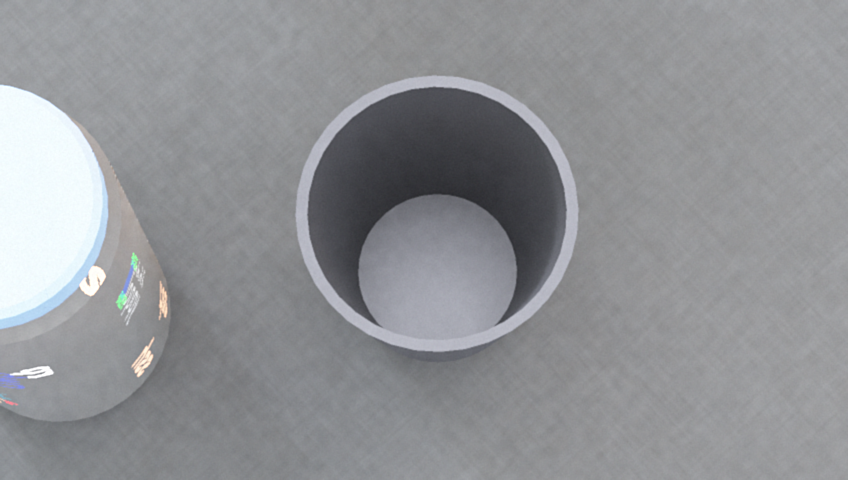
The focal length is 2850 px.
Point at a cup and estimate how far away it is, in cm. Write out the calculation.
Pixel: (437, 215)
Edges: (338, 115), (535, 311)
Size in pixels = sqrt((535 - 338)**2 + (311 - 115)**2) = 278 px
Physical size ~ 7.3 cm
Distance = focal length * physical size / size in pixels = 2850 * 7.3 / 278 = 74.8 cm
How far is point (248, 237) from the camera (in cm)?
81.9
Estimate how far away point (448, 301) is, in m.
0.811
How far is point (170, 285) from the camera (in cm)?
81.6
